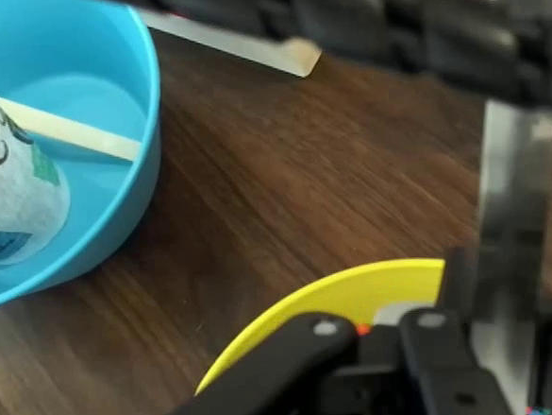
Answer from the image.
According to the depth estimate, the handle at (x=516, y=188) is 12.7 centimeters from the camera.
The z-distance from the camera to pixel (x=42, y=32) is 38.0 centimeters.
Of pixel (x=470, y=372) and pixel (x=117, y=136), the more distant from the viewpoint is pixel (x=117, y=136).
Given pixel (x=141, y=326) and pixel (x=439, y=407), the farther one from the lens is pixel (x=141, y=326).
